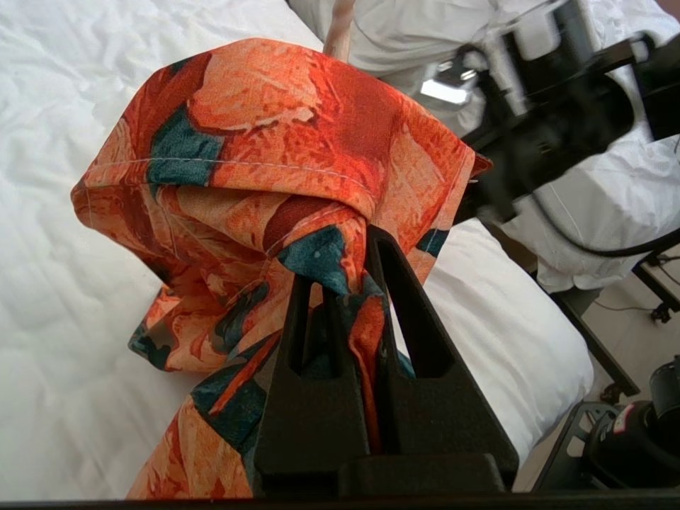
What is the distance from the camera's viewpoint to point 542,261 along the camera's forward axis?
135.1cm

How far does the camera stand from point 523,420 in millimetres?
579

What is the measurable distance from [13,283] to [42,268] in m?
0.030

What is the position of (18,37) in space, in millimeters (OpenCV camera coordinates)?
(-414, -281, 563)

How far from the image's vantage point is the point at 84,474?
1.163 ft

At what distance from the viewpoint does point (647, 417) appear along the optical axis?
540 millimetres

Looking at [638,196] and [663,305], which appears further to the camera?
[663,305]

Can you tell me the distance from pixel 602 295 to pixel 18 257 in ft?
6.473

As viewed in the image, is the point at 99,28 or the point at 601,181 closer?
the point at 99,28

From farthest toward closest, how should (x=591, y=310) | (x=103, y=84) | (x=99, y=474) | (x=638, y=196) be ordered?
(x=591, y=310) → (x=638, y=196) → (x=103, y=84) → (x=99, y=474)

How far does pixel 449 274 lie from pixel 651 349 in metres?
1.549

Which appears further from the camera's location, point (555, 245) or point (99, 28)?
point (555, 245)

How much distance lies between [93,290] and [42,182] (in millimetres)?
139

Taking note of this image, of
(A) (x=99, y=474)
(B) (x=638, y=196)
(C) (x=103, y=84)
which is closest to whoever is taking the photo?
(A) (x=99, y=474)

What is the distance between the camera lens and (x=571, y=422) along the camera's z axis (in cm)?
62.7

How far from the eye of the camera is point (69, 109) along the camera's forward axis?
538mm

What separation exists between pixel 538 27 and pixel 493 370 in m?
0.420

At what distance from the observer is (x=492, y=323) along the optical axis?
0.627 m

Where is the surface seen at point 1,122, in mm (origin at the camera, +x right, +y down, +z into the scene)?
(-384, -150, 493)

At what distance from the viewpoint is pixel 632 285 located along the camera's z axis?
1.966 metres

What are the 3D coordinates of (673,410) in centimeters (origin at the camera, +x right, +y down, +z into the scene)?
(34.2, 16.0, 49.3)

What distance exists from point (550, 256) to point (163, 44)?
43.80 inches

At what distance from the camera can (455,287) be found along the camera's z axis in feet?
2.088
